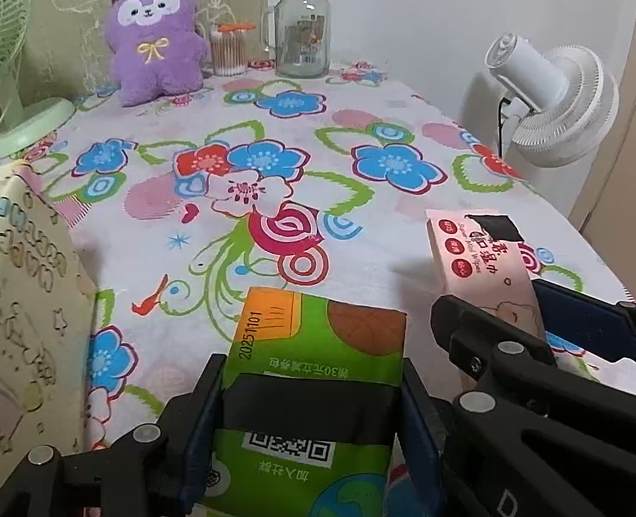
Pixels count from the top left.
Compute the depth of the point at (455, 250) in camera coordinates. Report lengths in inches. That's 5.7 in.
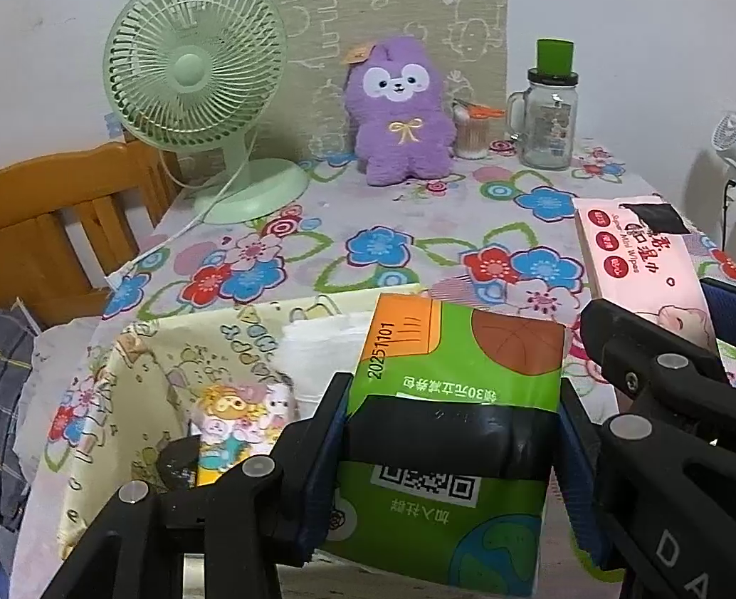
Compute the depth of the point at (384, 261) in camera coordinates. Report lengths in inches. That's 17.6 in.
